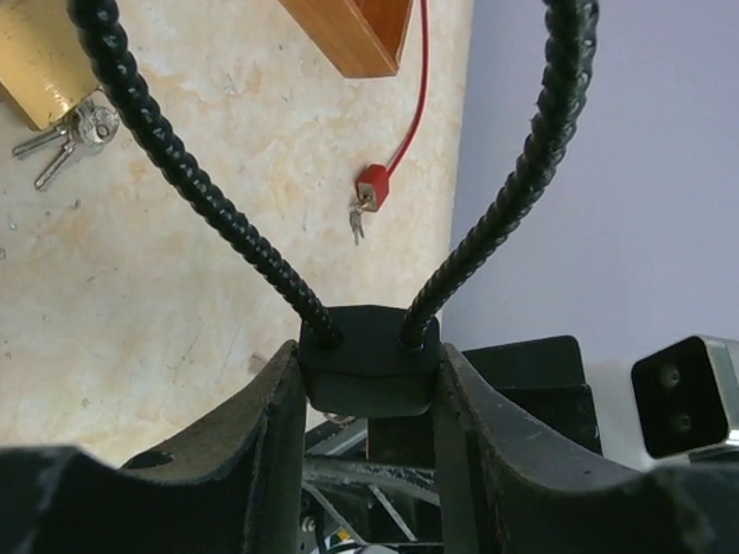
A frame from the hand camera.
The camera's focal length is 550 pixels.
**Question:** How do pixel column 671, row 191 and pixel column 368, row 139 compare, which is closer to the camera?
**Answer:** Pixel column 368, row 139.

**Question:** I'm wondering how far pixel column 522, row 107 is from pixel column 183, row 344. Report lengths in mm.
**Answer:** Approximately 580 millimetres.

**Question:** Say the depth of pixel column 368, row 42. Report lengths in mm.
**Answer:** Approximately 397 millimetres.

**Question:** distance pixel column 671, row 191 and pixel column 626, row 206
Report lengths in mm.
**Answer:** Approximately 53 millimetres.

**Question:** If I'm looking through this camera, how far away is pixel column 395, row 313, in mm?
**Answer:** Approximately 133 millimetres.

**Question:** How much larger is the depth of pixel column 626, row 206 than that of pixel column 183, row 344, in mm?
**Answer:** Approximately 357 millimetres.

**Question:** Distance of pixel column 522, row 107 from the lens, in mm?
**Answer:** Approximately 734 millimetres.

